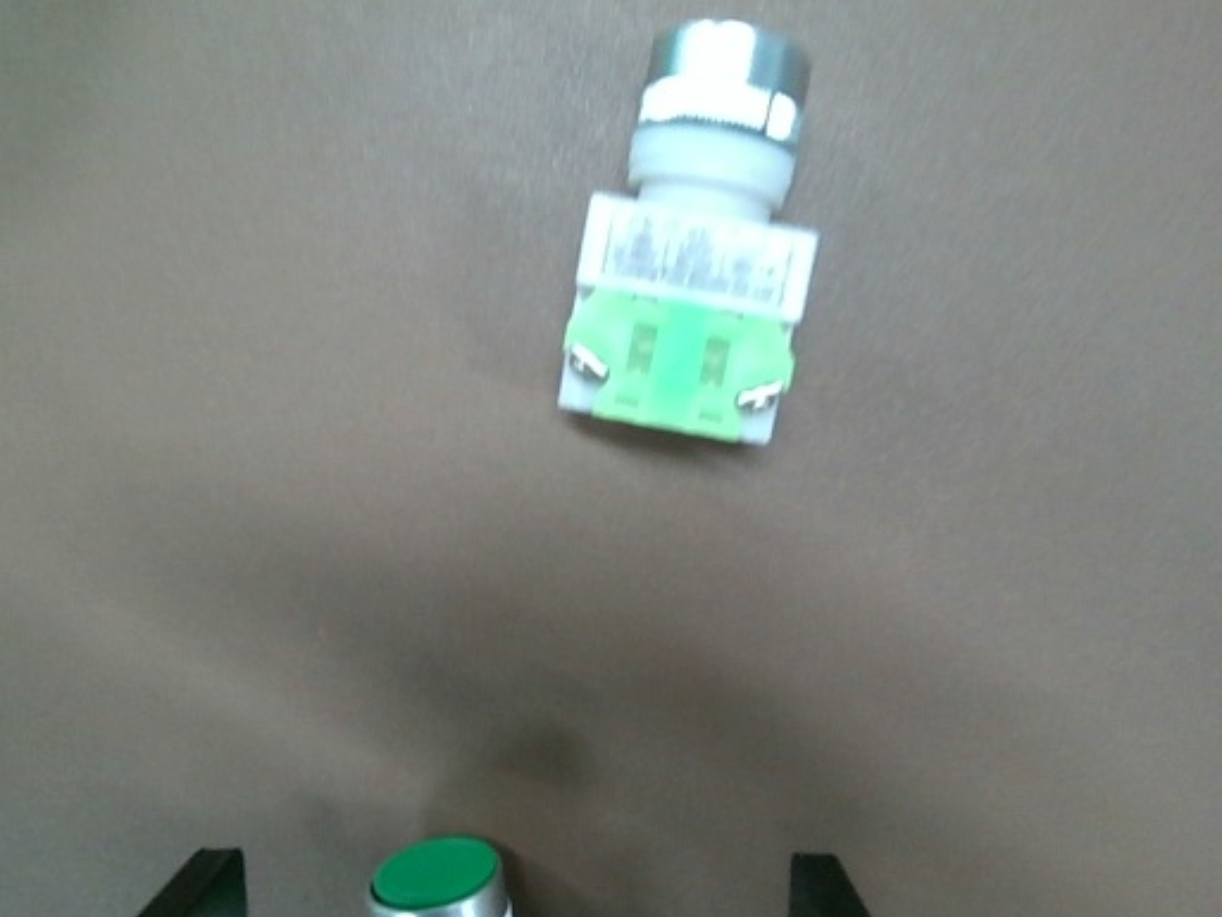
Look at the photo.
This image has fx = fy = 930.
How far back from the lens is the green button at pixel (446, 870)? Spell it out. eighteen centimetres
